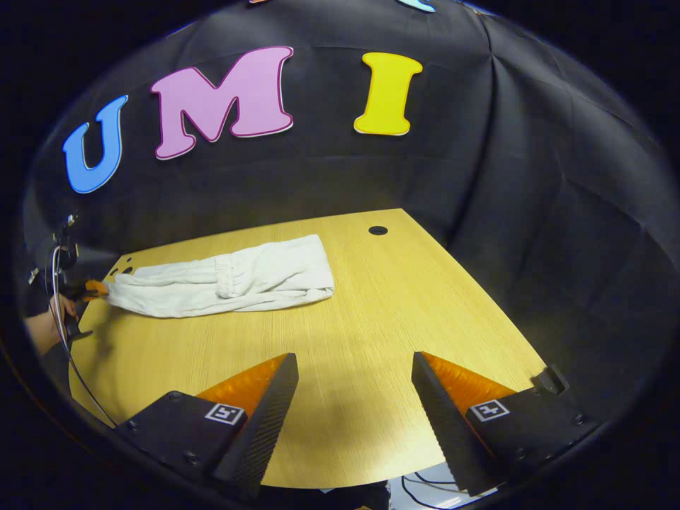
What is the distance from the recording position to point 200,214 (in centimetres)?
58.5

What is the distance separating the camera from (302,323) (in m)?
0.40

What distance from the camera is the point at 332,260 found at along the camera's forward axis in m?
0.55

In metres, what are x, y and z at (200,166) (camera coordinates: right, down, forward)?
(-0.372, -0.265, 0.474)

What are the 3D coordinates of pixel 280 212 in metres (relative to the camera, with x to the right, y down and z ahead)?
(-0.185, -0.147, 0.670)

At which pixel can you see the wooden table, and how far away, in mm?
(393, 319), 392 mm

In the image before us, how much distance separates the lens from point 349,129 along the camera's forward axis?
51.1cm

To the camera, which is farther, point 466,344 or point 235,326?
point 235,326

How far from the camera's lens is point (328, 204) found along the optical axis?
69.1 cm

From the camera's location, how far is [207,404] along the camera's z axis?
0.06 m

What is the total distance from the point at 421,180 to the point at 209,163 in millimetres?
653

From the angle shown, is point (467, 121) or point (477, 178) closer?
point (467, 121)

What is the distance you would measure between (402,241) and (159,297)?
67.5 cm

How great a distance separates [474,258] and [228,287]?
811 mm

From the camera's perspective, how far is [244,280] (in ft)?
1.49

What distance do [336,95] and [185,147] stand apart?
401 millimetres

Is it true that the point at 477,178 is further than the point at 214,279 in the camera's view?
Yes

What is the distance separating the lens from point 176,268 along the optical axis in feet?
1.69
